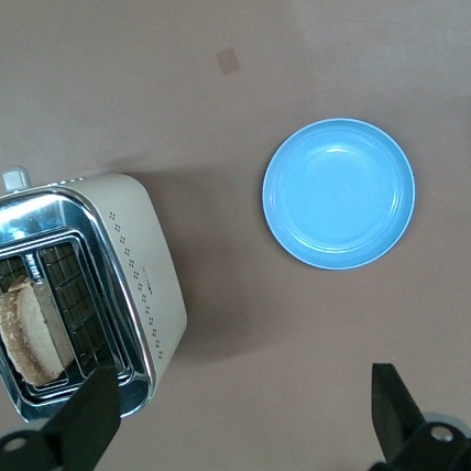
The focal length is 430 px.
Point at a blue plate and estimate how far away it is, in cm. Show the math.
Location: (339, 189)
Endpoints: (263, 193), (414, 193)
Size in pixels = 414 - 263 = 151 px
Actual size ≈ 19.7 cm
Depth = focal length · actual size / size in pixels = 430 · 19.7 / 151 = 56.1 cm
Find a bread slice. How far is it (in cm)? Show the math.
Location: (31, 325)
Endpoints: (13, 283), (51, 380)
Size in pixels = √((51 - 13)² + (380 - 283)²) = 104 px
Actual size ≈ 9.9 cm
Depth = focal length · actual size / size in pixels = 430 · 9.9 / 104 = 40.9 cm
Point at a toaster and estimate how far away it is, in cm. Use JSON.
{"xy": [81, 237], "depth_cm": 40.3}
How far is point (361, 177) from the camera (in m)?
0.564
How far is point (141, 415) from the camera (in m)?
0.633
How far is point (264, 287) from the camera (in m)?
0.599
